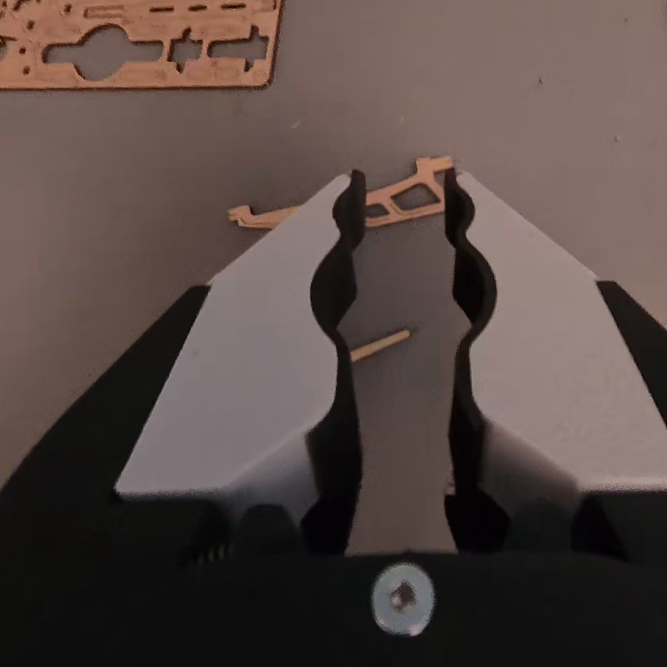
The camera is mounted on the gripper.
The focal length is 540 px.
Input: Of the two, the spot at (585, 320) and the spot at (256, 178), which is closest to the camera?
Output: spot at (585, 320)
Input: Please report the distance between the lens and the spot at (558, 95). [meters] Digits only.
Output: 0.157
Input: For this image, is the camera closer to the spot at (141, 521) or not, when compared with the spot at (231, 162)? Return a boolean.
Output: True
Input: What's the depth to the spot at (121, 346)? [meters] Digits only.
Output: 0.207
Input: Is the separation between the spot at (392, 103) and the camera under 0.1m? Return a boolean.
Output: False
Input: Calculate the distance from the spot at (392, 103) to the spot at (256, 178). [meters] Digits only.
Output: 0.055
